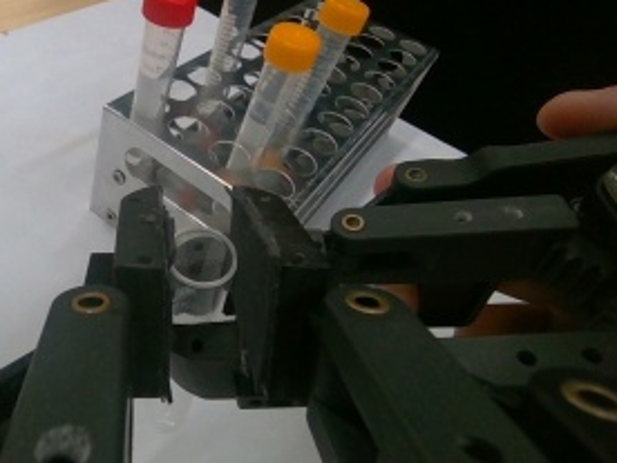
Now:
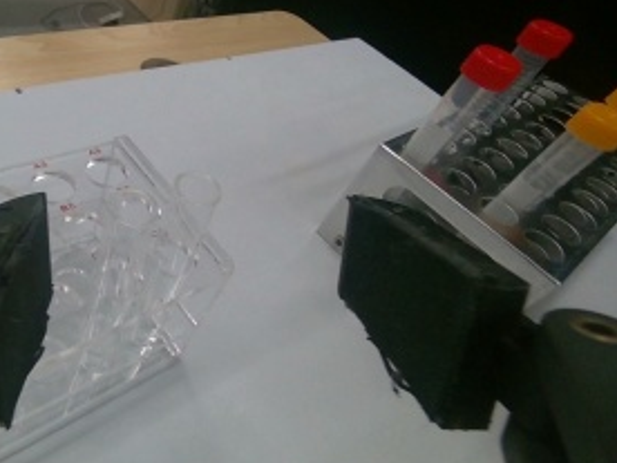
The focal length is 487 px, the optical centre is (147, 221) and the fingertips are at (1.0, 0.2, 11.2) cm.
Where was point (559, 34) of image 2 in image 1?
out of view
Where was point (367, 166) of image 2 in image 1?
[102, 132]
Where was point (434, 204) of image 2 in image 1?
[164, 160]
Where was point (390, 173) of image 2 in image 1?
[122, 135]
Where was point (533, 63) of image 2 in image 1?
out of view
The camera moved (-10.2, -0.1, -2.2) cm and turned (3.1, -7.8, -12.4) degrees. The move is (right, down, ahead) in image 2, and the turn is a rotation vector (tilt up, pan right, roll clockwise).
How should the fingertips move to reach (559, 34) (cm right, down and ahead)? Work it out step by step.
Same point in image 1: out of view, so can't triangulate
Depth by eye: about 24.7 cm
Right of the camera: about 21.2 cm
Down from the camera: about -9.6 cm
From the fingertips = (right, down, depth) - fingertips = (21.2, -9.6, 24.7) - (1.0, 0.2, 11.2) = (20.2, -9.8, 13.5) cm
Would the fingertips close on that exact spot? no
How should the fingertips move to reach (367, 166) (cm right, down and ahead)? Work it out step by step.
Same point in image 1: (102, 132)
Lens distortion: small
With the camera's turn undone = (102, 132) rotated by (-3.1, 7.8, 12.4) degrees = (185, 159)
Shift in x = 185 - 367 = -182 px
Pixels from centre = 185 - 147 = 38 px
Depth = (focal length * move right - pixels from centre * move ahead) / shift = (487 * (-10.2) - 38 * (-2.2)) / (-182) = (-4967.4 - (-83.6)) / (-182) = -4883.8 / (-182) = 26.8 cm
Right of the camera: about 12.3 cm
Down from the camera: about -3.1 cm
From the fingertips = (right, down, depth) - fingertips = (12.3, -3.1, 26.8) - (1.0, 0.2, 11.2) = (11.3, -3.3, 15.6) cm
Would the fingertips close on that exact spot? no
